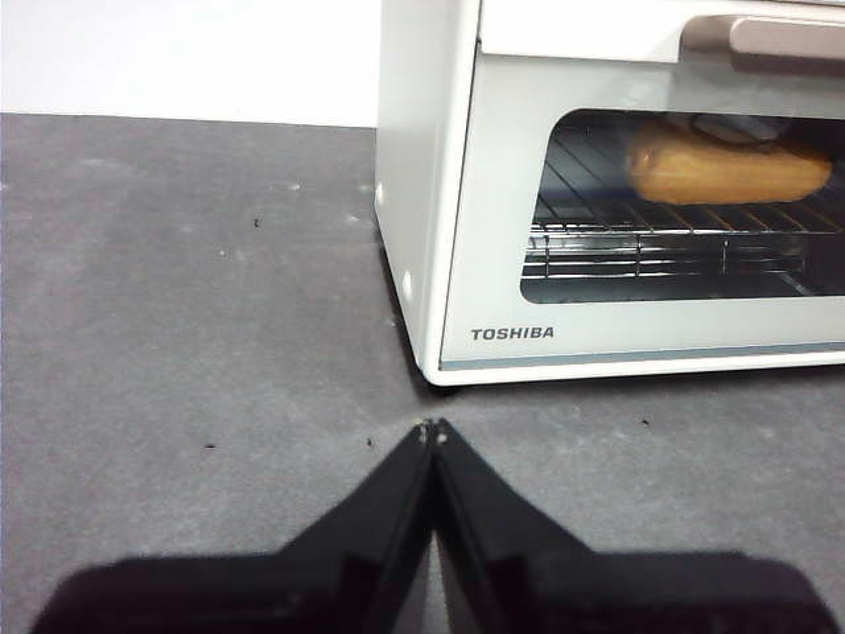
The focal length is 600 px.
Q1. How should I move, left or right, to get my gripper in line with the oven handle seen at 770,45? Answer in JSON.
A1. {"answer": "right"}

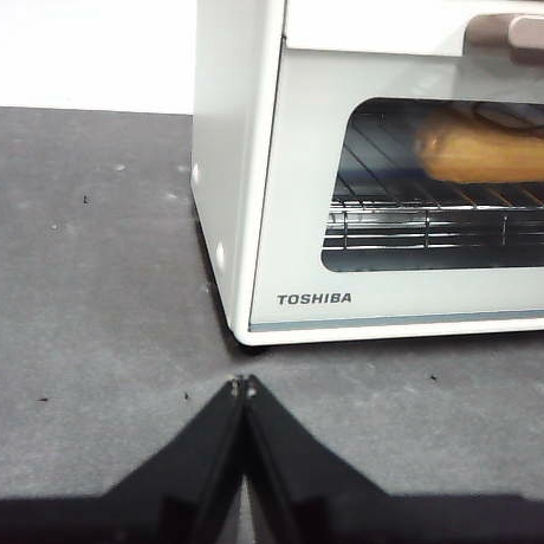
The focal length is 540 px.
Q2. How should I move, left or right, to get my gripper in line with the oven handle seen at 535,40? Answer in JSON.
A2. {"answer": "right"}

